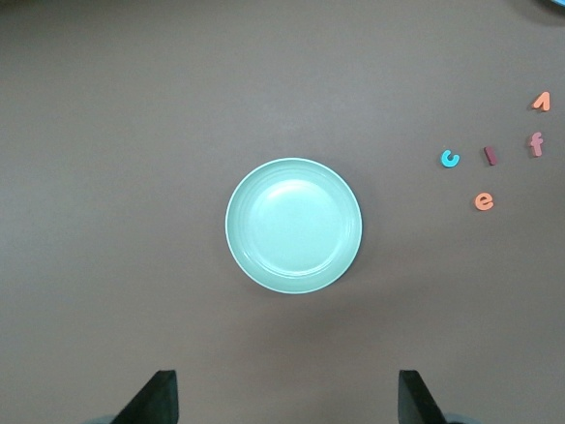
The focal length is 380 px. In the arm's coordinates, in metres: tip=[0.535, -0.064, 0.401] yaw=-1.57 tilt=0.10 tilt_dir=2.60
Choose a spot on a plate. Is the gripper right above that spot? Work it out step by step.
Plate: at (293, 215)
Spot straight below the gripper: (320, 230)
Gap right in the image ≈ -0.039 m
Gap up in the image ≈ 0.023 m
Image right, in the arm's axes = (cos(yaw), sin(yaw)) = (cos(-1.57), sin(-1.57)) = (0.001, -1.000)
Image up, in the arm's axes = (-sin(yaw), cos(yaw)) = (1.000, 0.001)
Move = gap right * image right + gap up * image up = -0.039 * (0.001, -1.000) + 0.023 * (1.000, 0.001) = (0.023, 0.039) m
New position = tip + move = (0.535, -0.064) + (0.023, 0.039) = (0.558, -0.025) m
Distance to move = sqrt(0.023^2 + 0.039^2) = 0.045 m
Lined up (within 0.02 m)? 0.045 >= 0.02, so no
